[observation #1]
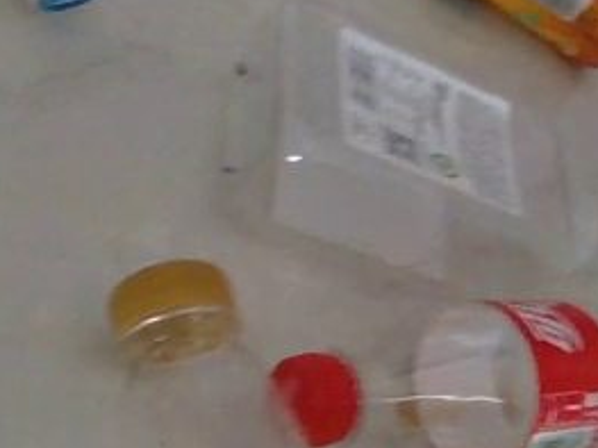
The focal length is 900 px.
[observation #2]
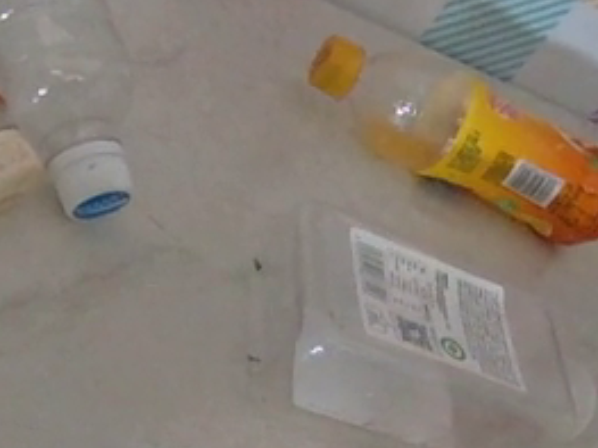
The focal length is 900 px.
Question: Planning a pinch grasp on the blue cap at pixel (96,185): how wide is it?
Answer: about 1.2 in

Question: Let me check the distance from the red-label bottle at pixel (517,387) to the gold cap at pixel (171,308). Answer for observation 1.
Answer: about 4.7 in

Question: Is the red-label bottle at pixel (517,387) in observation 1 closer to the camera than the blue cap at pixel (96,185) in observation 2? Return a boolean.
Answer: true

